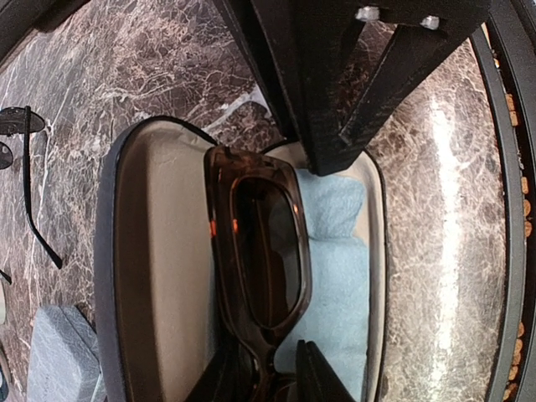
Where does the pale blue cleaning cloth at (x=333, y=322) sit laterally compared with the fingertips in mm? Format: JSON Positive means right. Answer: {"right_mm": 28}
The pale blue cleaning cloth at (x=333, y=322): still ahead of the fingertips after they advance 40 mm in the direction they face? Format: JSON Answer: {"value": false}
